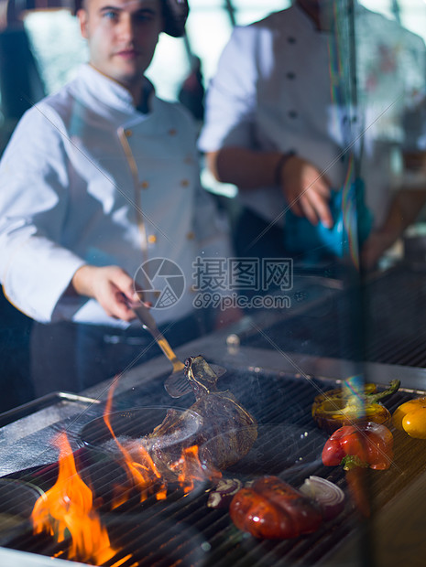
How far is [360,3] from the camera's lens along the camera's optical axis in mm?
1677

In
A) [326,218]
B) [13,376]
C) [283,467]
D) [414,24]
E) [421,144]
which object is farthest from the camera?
[421,144]

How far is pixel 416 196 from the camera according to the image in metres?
2.36

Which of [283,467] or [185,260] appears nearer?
[283,467]

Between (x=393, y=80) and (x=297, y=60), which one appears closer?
(x=297, y=60)

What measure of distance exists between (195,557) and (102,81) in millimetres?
826

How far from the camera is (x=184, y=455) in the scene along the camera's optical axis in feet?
2.51

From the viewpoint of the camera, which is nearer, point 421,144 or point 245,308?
point 245,308

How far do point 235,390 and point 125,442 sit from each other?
7.4 inches

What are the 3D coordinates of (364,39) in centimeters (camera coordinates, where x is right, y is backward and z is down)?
(49, -204, -78)

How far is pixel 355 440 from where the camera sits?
0.76 metres

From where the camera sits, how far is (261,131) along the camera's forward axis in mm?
1633

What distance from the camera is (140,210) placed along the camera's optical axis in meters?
1.21

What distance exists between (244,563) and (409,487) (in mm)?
212

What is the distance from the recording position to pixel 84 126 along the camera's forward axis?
1115 mm

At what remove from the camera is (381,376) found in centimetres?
107

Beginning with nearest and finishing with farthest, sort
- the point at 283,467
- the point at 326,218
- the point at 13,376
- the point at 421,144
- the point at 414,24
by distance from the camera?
1. the point at 283,467
2. the point at 13,376
3. the point at 326,218
4. the point at 414,24
5. the point at 421,144

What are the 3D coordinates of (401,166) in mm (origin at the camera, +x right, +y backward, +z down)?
(691, -2326, -428)

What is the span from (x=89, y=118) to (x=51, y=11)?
0.19m

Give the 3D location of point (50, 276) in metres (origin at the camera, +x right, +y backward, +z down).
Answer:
(-0.28, -1.08, -0.01)

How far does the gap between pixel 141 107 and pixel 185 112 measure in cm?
20

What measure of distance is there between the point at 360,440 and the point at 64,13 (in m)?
0.87

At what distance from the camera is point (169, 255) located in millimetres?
1203
